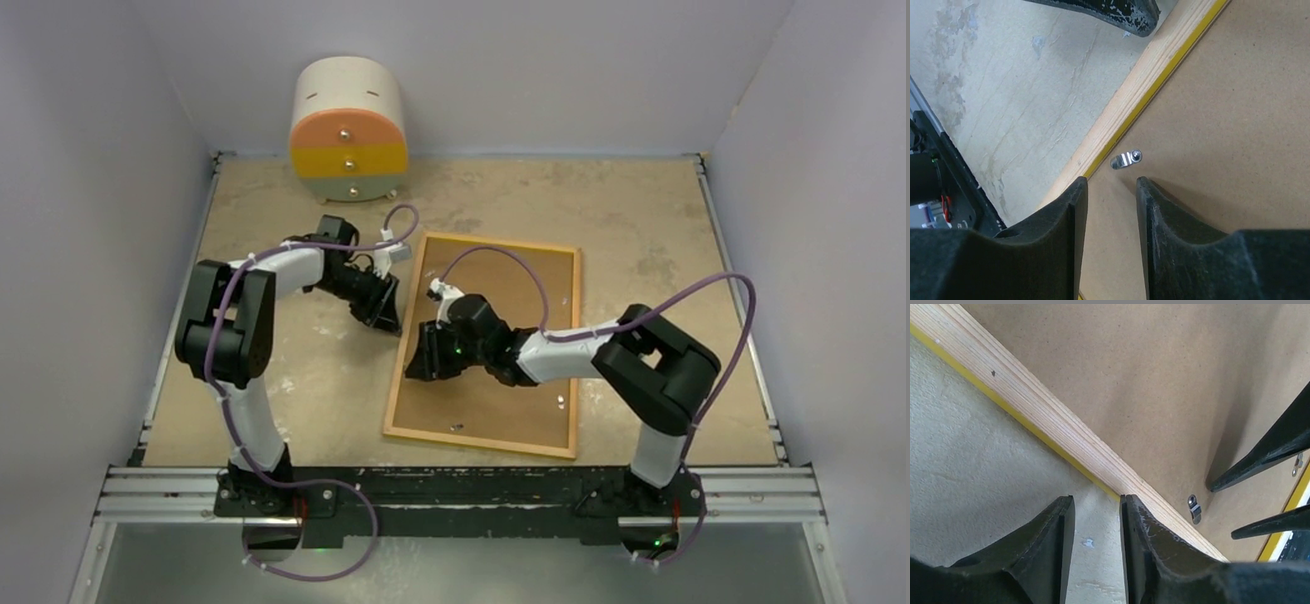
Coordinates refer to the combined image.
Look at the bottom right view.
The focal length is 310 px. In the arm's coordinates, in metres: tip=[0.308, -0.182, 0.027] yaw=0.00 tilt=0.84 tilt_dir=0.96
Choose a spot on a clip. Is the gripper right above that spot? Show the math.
Clip: at (1193, 508)
Spot straight below the gripper: (1082, 493)
Gap right in the image ~ 0.079 m
Gap up in the image ~ -0.023 m
Image right, in the arm's axes = (cos(yaw), sin(yaw)) = (cos(0.00), sin(0.00)) = (1.000, 0.000)
Image up, in the arm's axes = (-sin(yaw), cos(yaw)) = (0.000, 1.000)
Move = gap right * image right + gap up * image up = 0.079 * (1.000, 0.000) + (-0.023) * (0.000, 1.000) = (0.079, -0.023) m
New position = tip + move = (0.308, -0.182) + (0.079, -0.023) = (0.387, -0.205) m
Length of the move = sqrt(0.079**2 + (-0.023)**2) = 0.082 m
Lined up (within 0.02 m)? 0.082 >= 0.02, so no
